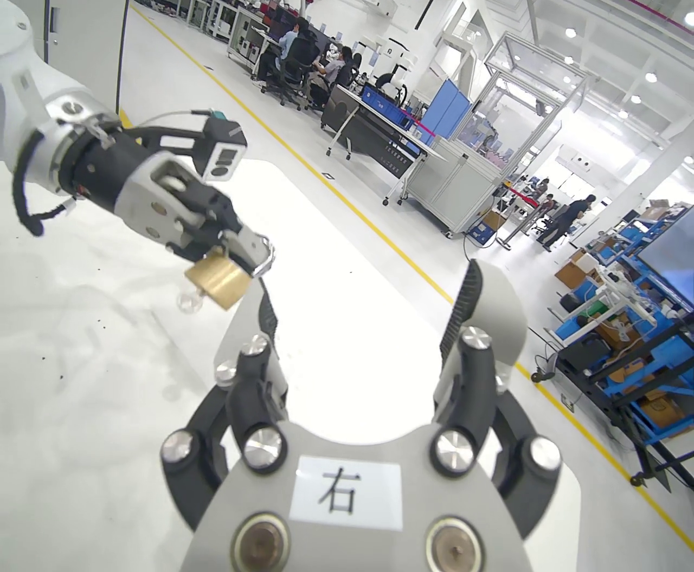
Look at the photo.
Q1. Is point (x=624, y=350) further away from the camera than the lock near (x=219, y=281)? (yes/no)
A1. Yes

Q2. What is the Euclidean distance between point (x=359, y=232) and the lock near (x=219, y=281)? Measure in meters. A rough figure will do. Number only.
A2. 2.09

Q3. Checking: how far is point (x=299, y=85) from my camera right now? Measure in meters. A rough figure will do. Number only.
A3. 4.38

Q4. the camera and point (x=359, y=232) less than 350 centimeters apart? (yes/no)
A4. Yes

